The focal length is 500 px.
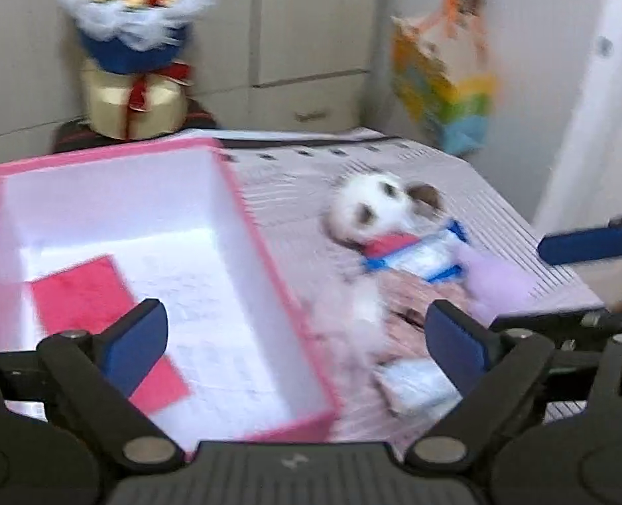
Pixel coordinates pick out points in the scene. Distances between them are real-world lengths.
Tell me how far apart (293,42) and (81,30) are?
56.7 cm

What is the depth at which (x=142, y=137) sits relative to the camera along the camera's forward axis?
0.869 m

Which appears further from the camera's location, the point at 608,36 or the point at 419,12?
the point at 419,12

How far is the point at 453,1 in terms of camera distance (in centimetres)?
84.1

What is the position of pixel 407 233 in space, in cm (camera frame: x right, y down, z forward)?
(10.7, -2.0, 54.2)

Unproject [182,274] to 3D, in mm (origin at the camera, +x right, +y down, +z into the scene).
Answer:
(-121, 22, 456)

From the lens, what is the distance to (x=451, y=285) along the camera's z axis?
0.457 metres

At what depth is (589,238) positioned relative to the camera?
0.235 meters

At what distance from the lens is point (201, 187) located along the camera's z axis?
46.5 cm

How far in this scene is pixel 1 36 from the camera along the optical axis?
77.8 centimetres

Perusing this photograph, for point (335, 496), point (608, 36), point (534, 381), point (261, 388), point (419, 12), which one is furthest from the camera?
point (419, 12)

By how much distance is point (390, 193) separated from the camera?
1.589 feet

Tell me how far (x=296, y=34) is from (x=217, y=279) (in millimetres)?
871

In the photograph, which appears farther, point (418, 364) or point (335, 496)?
point (418, 364)

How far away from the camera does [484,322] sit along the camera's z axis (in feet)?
1.377

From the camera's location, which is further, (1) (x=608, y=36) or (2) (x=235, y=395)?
(1) (x=608, y=36)

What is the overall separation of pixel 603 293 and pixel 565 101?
741 mm

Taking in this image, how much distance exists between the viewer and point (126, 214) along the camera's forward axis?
454 mm

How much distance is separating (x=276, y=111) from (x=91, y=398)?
1.236 metres

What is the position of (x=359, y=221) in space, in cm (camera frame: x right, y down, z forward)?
(4.6, -3.0, 47.7)

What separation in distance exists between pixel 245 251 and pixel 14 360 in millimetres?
307

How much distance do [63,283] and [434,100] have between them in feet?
2.536

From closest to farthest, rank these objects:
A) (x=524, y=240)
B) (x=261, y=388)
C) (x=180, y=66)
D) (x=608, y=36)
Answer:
1. (x=261, y=388)
2. (x=524, y=240)
3. (x=608, y=36)
4. (x=180, y=66)
